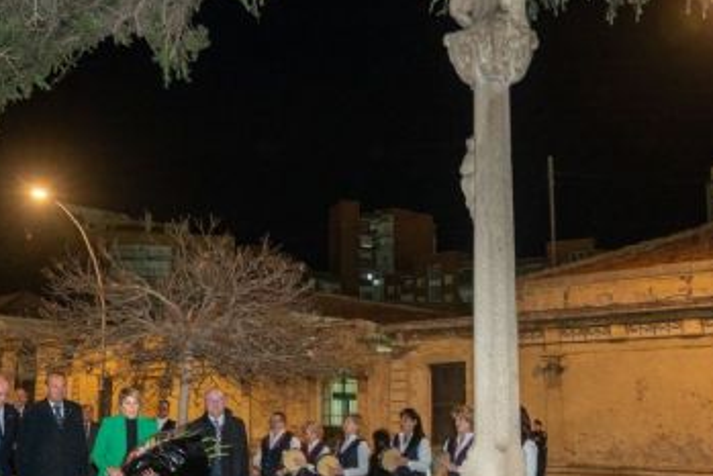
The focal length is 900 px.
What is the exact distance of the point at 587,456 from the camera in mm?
23464

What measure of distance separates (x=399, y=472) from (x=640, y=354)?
43.7 feet

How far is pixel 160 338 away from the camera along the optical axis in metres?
13.6

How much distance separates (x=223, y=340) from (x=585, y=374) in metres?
13.6

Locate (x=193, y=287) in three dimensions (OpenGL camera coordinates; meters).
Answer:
(-2.65, -0.80, -14.45)

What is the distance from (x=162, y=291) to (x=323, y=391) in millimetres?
15353

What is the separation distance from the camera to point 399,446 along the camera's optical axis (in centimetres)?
1236

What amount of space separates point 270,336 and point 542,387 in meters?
12.6

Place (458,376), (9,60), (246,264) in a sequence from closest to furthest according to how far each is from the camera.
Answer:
(9,60) < (246,264) < (458,376)

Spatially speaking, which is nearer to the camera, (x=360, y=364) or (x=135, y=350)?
(x=135, y=350)

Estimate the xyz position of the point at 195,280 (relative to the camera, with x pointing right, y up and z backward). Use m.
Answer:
(-2.77, -0.74, -15.30)

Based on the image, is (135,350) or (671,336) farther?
(671,336)

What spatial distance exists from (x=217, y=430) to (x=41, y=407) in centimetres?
179

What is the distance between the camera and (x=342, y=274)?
5006 cm

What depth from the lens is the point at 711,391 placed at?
2155cm

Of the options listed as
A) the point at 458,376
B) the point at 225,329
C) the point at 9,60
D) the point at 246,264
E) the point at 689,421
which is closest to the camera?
the point at 9,60

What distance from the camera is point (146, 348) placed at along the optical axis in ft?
44.5

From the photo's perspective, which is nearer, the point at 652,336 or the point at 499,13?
the point at 499,13

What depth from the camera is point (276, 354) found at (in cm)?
1417

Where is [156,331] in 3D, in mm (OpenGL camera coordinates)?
(-2899, -1365, -12853)

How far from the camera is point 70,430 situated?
8.97m

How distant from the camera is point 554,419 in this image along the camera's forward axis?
954 inches

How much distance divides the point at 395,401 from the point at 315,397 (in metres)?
3.11
